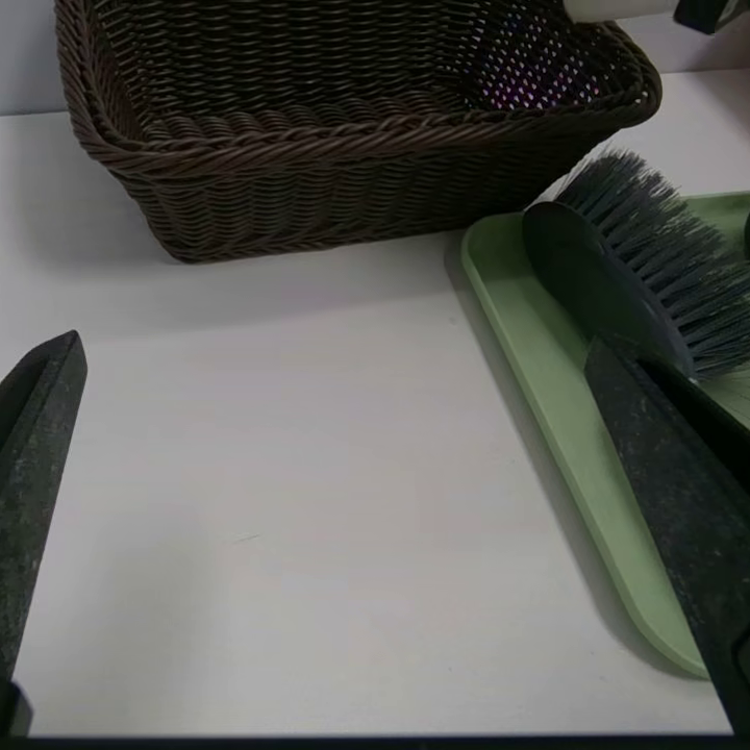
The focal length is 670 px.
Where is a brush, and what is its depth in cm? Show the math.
Position in the image: (635, 264)
Endpoints: (563, 190), (736, 369)
Size in the image = √((736 - 563)² + (369 - 190)²) = 249 px
Real size ≈ 13.4 cm
Depth = focal length · real size / size in the image = 670 · 13.4 / 249 = 36.1 cm
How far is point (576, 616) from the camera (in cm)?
27.5
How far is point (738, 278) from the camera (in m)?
0.334
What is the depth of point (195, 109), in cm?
46.0
